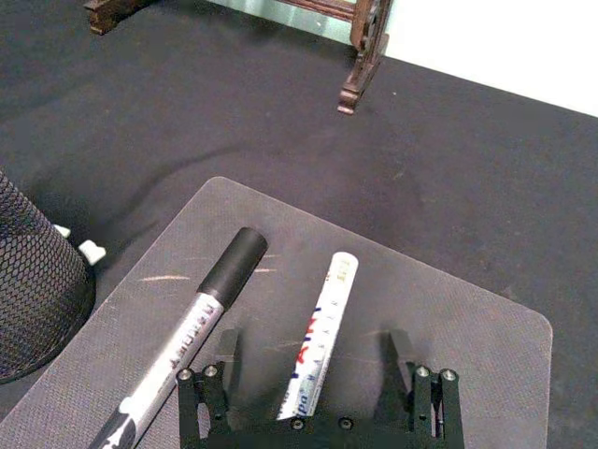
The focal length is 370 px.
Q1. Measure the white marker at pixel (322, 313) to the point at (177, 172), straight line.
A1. 5.6in

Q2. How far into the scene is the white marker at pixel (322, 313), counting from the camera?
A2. 7.4in

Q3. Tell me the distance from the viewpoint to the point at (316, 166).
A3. 10.4in

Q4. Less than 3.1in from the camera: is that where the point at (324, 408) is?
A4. no

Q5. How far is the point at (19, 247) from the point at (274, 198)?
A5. 5.6in

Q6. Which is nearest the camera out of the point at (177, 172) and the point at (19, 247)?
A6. the point at (19, 247)

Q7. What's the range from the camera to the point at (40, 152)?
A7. 10.2in

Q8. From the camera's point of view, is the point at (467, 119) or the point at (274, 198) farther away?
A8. the point at (467, 119)

